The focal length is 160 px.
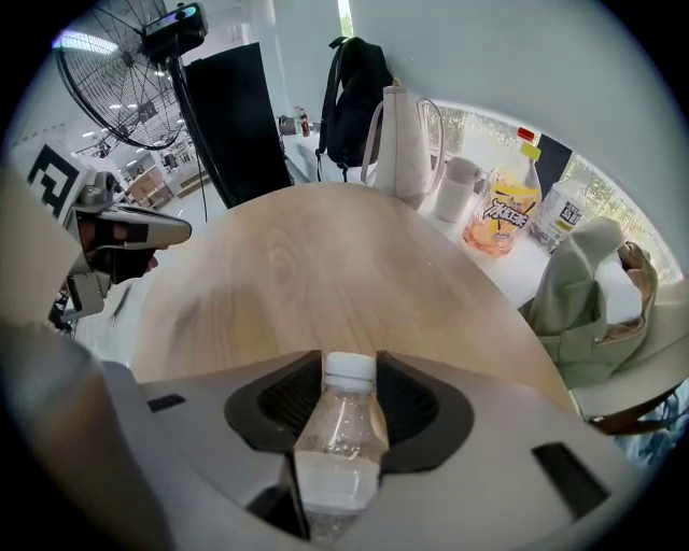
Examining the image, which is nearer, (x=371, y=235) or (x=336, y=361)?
(x=336, y=361)

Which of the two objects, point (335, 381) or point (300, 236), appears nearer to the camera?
point (335, 381)

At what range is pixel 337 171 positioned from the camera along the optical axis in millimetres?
583

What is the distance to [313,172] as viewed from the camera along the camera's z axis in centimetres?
89.5

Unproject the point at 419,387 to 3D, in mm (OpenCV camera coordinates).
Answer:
(31, 50, 61)

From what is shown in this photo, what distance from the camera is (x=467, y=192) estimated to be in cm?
25.3

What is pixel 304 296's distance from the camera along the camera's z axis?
0.530ft

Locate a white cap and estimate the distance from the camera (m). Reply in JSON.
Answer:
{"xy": [350, 368], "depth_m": 0.092}

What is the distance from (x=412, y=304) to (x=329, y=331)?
0.081 meters

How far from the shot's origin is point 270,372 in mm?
67

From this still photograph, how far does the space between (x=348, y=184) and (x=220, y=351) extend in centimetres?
34.1

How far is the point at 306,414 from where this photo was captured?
0.251 feet

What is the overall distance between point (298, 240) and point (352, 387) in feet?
0.606

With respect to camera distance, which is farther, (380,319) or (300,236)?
(300,236)

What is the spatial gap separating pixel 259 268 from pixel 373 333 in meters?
0.155

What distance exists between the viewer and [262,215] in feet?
0.860

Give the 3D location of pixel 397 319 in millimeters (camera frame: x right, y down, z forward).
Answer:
(44, 39, 141)

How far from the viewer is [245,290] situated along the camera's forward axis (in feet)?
0.562
